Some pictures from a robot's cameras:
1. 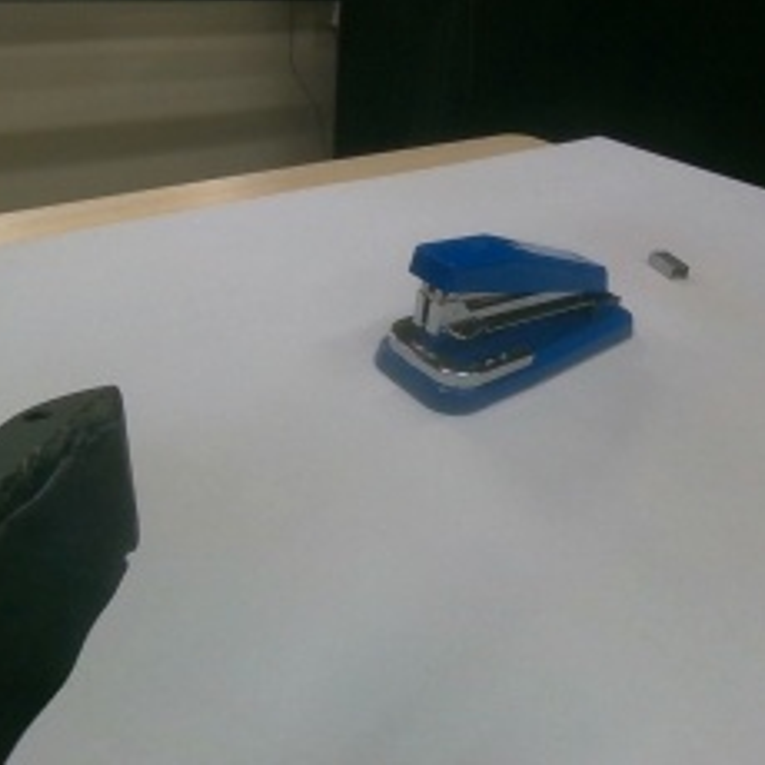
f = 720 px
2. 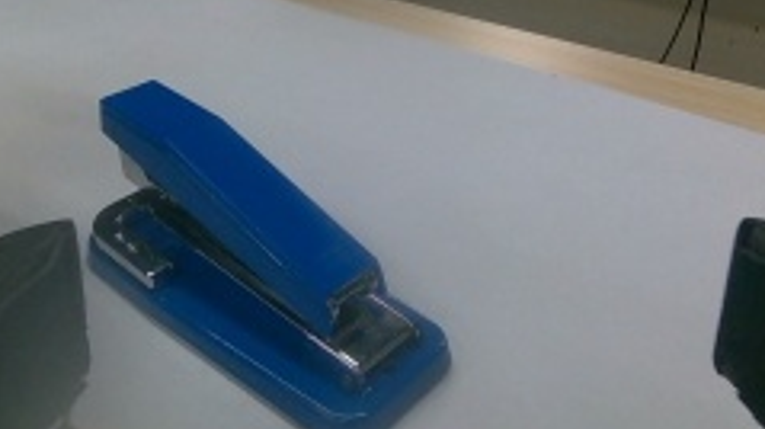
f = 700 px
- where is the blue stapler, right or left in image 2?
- Left.
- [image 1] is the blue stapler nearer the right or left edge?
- Right.
